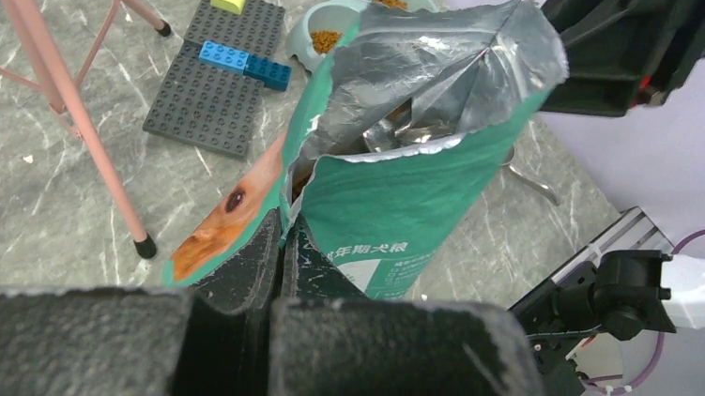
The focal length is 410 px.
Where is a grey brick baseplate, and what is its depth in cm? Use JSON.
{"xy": [200, 114], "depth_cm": 52.1}
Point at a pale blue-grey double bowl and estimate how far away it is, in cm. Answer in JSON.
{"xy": [332, 15], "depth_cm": 65.5}
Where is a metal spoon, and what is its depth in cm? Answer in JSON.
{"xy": [543, 189], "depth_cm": 59.9}
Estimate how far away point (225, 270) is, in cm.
9.0
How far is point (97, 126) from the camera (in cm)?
50.0
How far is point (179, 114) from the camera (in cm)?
51.5
